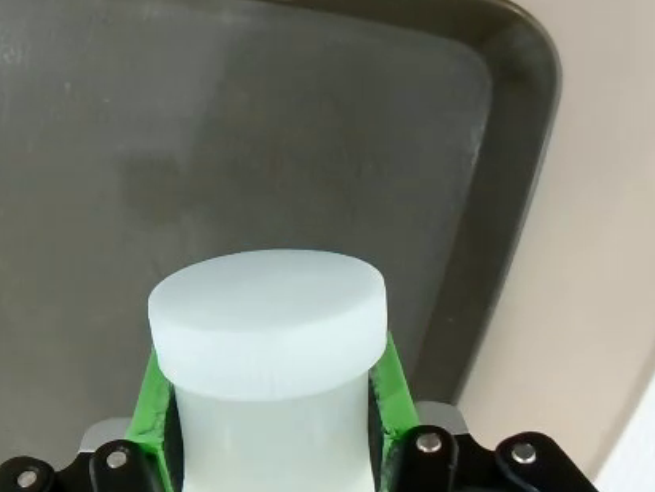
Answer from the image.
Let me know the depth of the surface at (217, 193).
Depth: 24.3 cm.
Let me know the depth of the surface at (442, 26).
Depth: 21.2 cm.
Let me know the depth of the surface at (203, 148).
Depth: 23.5 cm.
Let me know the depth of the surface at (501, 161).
Depth: 23.0 cm.
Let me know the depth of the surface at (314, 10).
Depth: 21.3 cm.
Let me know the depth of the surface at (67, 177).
Depth: 23.8 cm.
